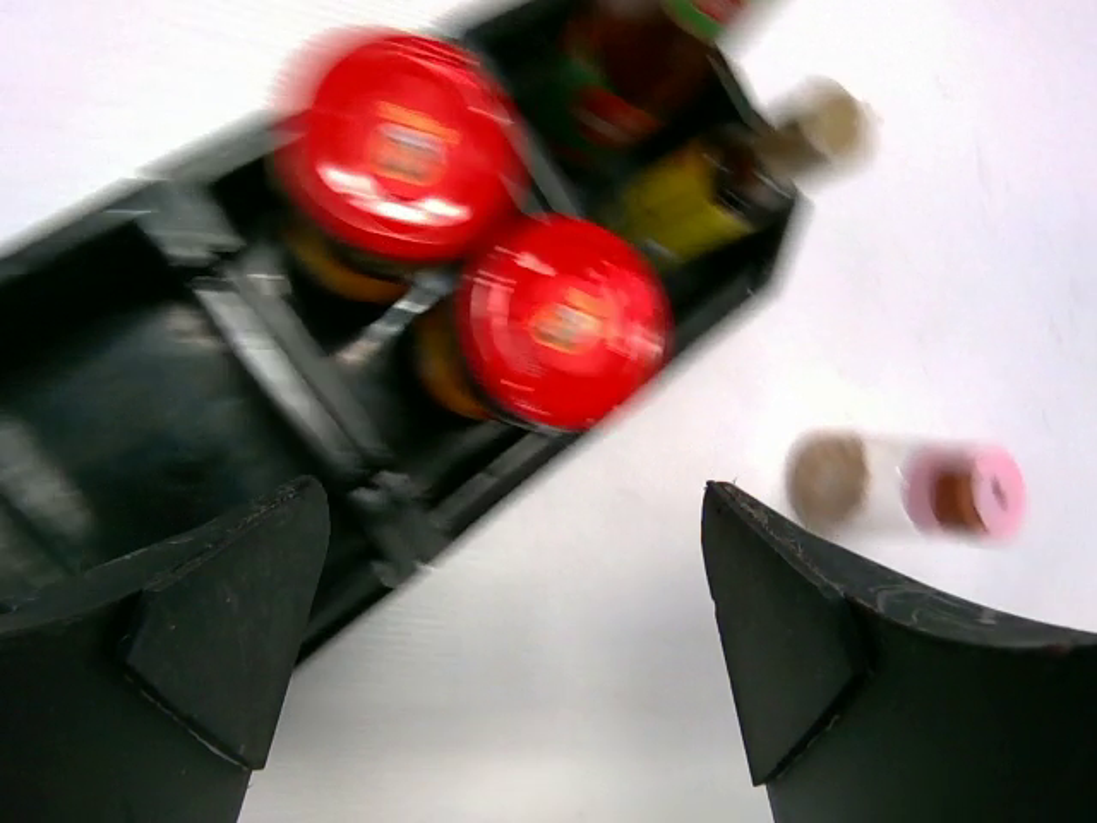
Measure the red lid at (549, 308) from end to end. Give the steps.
Actual size ≈ 6.1 cm
Edge pixels: (495, 246), (627, 398)
Size in the image = √((627 - 495)² + (398 - 246)²) = 201 px
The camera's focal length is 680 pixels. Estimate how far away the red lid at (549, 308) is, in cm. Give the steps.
Distance from the camera = focal length · actual size / size in the image = 680 · 6.1 / 201 = 20.6 cm
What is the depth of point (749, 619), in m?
0.114
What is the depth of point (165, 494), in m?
0.284
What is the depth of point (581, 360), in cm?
20.4
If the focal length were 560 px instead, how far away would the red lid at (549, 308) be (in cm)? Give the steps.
Distance from the camera = focal length · actual size / size in the image = 560 · 6.1 / 201 = 17.0 cm
